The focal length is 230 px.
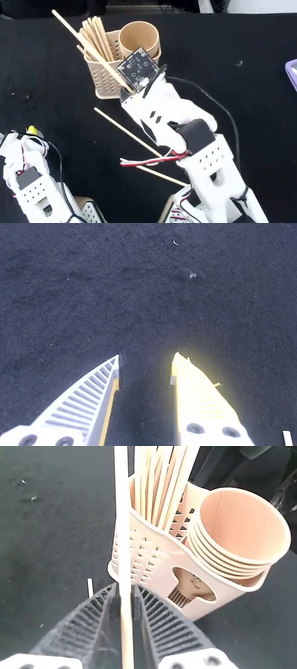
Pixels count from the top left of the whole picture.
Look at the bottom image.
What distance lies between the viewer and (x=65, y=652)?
0.08m

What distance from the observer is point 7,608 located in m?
0.28

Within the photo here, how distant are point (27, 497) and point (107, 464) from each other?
0.15 metres

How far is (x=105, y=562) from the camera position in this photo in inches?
12.89

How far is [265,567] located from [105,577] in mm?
201

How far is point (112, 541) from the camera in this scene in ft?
1.13

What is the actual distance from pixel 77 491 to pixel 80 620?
1.043 feet

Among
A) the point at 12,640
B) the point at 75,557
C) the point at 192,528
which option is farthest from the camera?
the point at 75,557

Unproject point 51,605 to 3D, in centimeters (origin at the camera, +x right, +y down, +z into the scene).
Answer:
(-12.2, 6.0, 28.9)

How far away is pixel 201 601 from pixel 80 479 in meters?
0.28

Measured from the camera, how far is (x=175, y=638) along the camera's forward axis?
0.09 metres

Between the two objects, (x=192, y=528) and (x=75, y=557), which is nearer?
(x=192, y=528)

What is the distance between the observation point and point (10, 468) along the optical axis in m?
0.36

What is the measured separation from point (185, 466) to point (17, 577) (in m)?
0.25

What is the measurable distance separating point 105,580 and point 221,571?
6.66 inches

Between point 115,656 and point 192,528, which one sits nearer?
point 192,528

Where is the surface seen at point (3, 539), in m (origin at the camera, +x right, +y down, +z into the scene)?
(-0.198, -0.025, 0.309)

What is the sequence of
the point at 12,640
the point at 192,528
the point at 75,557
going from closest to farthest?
the point at 192,528
the point at 12,640
the point at 75,557

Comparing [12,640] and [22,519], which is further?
[22,519]

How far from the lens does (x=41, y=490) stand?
0.35m

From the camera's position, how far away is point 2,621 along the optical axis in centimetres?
27.0

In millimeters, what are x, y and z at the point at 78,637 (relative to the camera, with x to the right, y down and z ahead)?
(-27, 30, 87)

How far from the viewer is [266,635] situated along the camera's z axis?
1.095 ft
